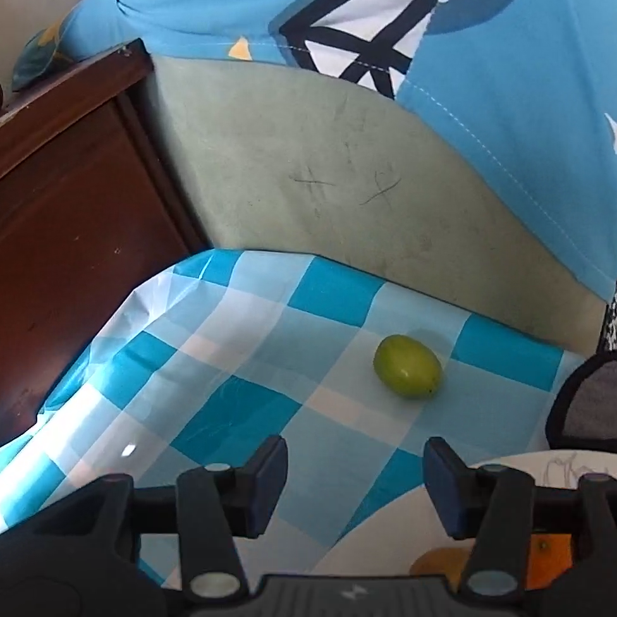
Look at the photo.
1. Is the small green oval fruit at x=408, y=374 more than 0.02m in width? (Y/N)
Y
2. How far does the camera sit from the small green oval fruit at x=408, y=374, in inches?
Somewhere near 8.8in.
